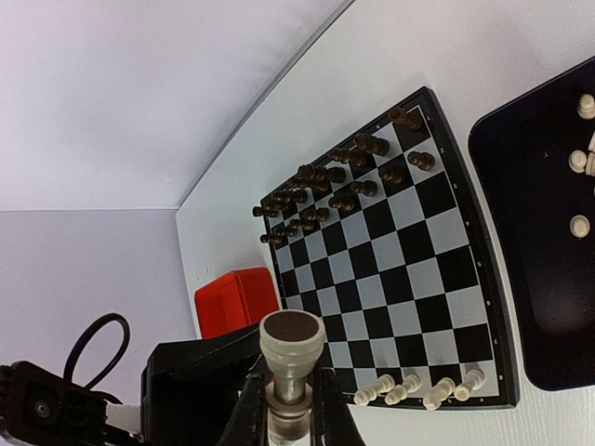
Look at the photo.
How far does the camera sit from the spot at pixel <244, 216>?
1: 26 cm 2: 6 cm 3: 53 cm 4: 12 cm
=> 3: 53 cm
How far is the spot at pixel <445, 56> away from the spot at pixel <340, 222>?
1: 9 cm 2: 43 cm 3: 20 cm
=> 3: 20 cm
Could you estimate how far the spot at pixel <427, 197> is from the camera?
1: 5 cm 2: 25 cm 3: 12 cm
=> 2: 25 cm
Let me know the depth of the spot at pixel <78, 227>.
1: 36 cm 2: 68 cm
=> 2: 68 cm
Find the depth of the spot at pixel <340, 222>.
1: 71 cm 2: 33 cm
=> 2: 33 cm
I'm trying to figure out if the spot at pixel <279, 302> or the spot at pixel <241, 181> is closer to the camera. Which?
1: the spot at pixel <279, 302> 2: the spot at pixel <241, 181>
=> 1: the spot at pixel <279, 302>
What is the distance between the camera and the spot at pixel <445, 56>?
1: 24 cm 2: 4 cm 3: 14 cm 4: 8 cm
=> 1: 24 cm
